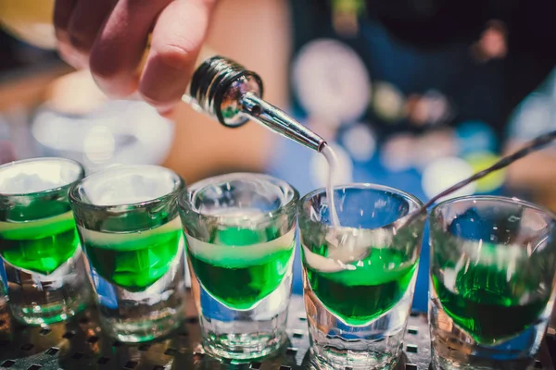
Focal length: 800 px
Along the camera's viewing axis, the clear glass rim at <237, 177> is 348 millimetres out.
The estimated depth of the shot glass at <241, 260> from the camera is 309 millimetres.
The thick glass base at <244, 324> appears at a camera distance of 327 millimetres.
